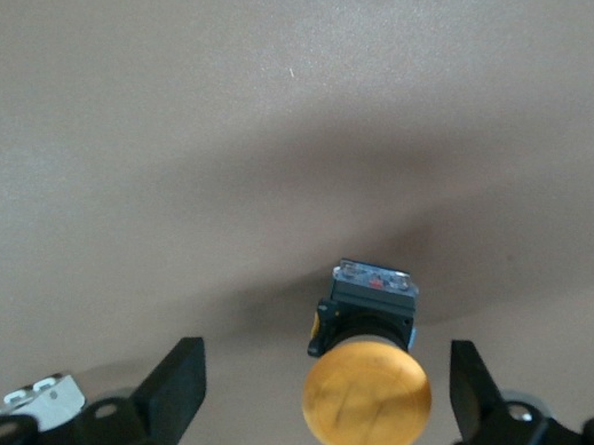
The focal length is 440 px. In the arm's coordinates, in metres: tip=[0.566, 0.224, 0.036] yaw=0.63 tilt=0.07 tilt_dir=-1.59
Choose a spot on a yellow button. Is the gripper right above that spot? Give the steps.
Yellow button: pixel (366, 403)
Spot straight below the gripper: (331, 353)
Offset right in the image ≈ 0.014 m
Offset up in the image ≈ 0.005 m (measured in the arm's xy plane; from this camera angle, the point appears below the landing spot)
Image right, in the arm's axes = (cos(yaw), sin(yaw)) = (cos(0.63), sin(0.63)) = (0.808, 0.589)
Image up, in the arm's axes = (-sin(yaw), cos(yaw)) = (-0.589, 0.808)
Move = offset right × image right + offset up × image up = 0.014 × (0.808, 0.589) + 0.005 × (-0.589, 0.808) = (0.008, 0.012) m
New position = tip + move = (0.566, 0.224) + (0.008, 0.012) = (0.574, 0.236) m
Length of the move = √(0.008² + 0.012²) = 0.014 m
Lined up (within 0.02 m)? 0.014 < 0.02, so yes
